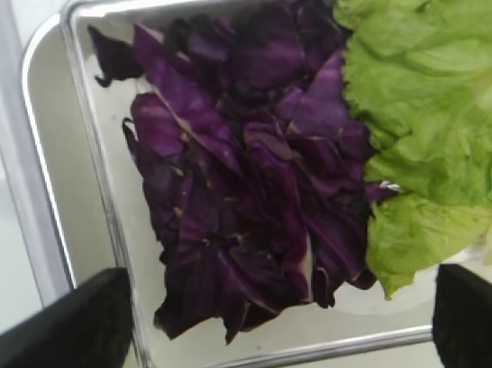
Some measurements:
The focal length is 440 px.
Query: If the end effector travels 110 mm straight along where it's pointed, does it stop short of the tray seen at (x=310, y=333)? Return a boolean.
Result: False
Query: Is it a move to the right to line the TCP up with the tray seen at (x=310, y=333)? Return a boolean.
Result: True
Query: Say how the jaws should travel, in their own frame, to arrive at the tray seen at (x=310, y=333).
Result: 14 mm to the right, 67 mm down, 69 mm forward
